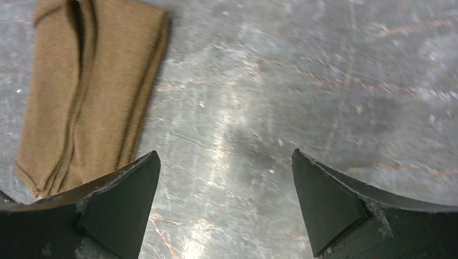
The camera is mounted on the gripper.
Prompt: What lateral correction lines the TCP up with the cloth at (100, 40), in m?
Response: 0.122 m left, approximately.

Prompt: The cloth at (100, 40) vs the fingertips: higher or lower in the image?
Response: In the image, the cloth at (100, 40) appears higher than the fingertips.

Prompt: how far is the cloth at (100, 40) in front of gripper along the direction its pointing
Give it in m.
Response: 0.128 m along the approach axis.

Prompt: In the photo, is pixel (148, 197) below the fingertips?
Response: Yes.

